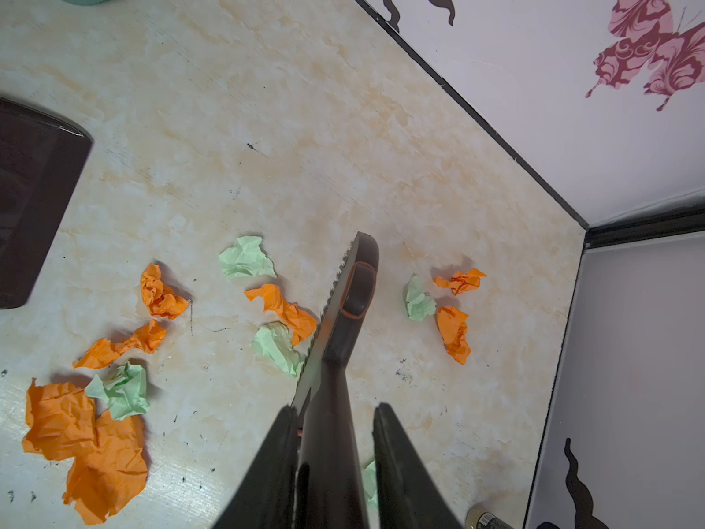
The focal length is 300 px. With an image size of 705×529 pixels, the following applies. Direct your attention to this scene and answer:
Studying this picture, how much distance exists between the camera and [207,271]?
0.31m

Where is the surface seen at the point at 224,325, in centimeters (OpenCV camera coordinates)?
(-13.6, 6.0, 30.9)

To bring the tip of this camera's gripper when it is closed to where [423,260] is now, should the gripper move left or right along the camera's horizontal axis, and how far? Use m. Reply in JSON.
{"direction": "right", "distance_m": 0.106}

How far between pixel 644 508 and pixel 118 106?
0.77m

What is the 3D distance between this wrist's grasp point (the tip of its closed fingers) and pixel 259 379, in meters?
0.25

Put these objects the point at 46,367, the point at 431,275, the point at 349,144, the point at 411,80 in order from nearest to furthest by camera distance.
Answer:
the point at 46,367 < the point at 349,144 < the point at 431,275 < the point at 411,80

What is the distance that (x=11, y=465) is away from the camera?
23.1 centimetres

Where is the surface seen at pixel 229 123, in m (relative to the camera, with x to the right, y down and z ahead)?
(-0.145, -0.156, 0.335)

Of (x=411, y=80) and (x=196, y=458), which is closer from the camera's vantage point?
(x=196, y=458)

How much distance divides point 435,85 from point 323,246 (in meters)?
0.33

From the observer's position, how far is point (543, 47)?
0.44 m

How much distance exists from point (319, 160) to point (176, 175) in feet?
0.55

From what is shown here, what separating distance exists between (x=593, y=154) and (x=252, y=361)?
632 millimetres

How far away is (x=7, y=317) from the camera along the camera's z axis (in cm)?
23.7

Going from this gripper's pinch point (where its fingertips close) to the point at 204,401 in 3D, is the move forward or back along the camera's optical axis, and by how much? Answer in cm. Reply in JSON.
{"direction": "forward", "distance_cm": 19.7}

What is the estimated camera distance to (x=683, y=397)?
1.440ft

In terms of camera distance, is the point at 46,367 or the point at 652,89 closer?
the point at 46,367

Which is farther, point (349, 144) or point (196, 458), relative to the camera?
point (349, 144)

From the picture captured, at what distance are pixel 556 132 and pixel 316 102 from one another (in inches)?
16.75

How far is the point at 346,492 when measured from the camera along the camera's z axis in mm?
64

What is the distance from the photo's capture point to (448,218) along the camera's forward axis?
0.46 m

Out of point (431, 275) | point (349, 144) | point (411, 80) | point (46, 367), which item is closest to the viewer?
point (46, 367)

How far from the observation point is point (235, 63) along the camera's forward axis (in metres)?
0.35

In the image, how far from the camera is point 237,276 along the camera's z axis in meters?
0.32

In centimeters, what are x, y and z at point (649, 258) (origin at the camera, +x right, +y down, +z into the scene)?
(52.3, -1.2, 55.9)

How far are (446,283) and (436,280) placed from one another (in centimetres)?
1.3

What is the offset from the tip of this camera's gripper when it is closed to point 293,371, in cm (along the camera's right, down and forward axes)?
(-5.7, 6.0, 22.1)
